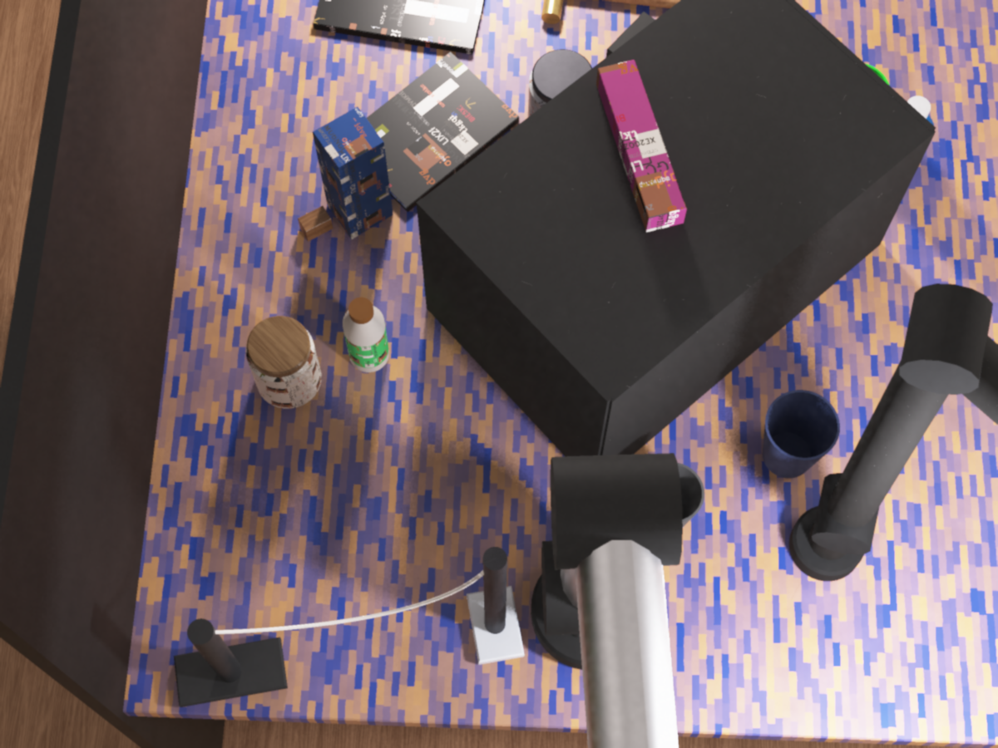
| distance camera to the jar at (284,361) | 1.99 m |
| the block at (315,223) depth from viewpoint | 2.16 m |
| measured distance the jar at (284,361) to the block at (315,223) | 0.25 m |
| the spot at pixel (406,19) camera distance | 2.29 m |
